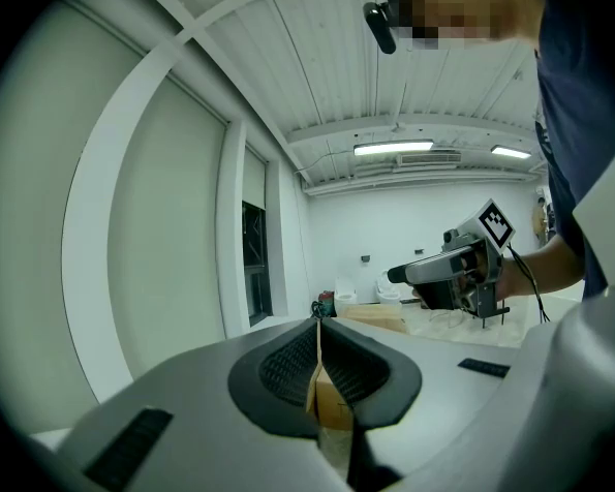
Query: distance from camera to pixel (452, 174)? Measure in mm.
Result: 2077 mm
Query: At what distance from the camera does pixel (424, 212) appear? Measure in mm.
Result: 2631 mm
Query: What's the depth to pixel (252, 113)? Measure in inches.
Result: 50.8 in
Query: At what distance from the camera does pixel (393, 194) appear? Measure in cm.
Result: 281.3 cm
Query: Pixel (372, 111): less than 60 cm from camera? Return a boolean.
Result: False
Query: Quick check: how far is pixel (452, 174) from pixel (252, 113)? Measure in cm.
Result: 335.8 cm
